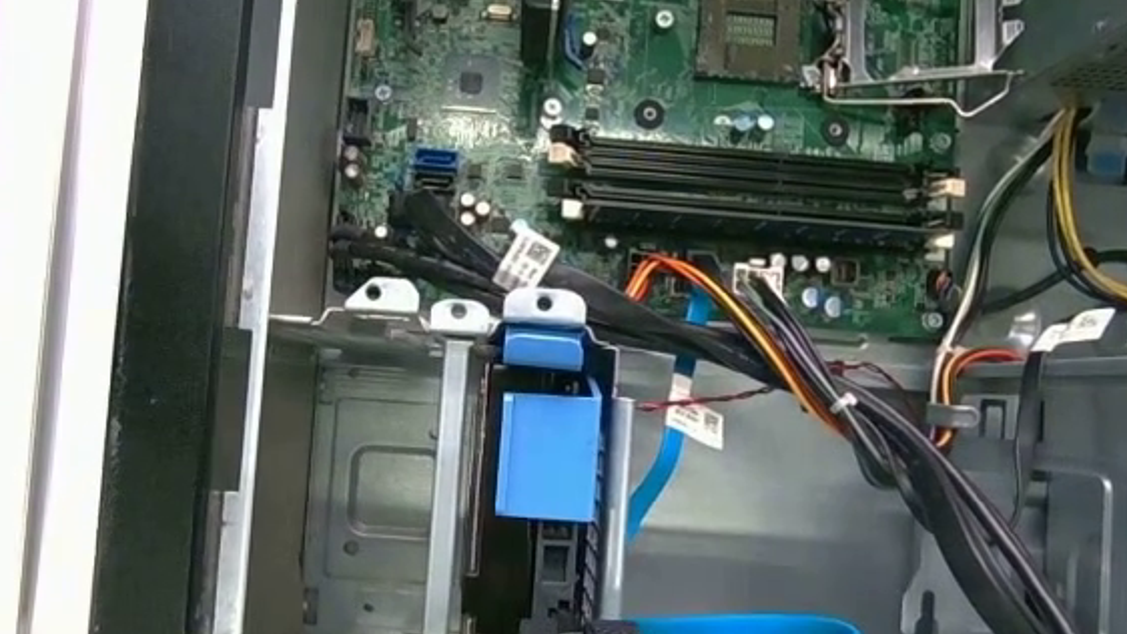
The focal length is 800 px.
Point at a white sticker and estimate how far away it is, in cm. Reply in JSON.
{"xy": [698, 422], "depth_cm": 27.3}
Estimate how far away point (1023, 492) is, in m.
0.241
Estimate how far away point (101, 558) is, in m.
0.148
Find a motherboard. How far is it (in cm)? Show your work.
Location: (596, 45)
Endpoints: (349, 82), (932, 99)
Size in the image = sqrt((932 - 349)^2 + (99 - 82)^2) = 583 px
Real size ≈ 22.9 cm
Distance from the camera = focal length * real size / size in the image = 800 * 22.9 / 583 = 31.4 cm
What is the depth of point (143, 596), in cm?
14.8
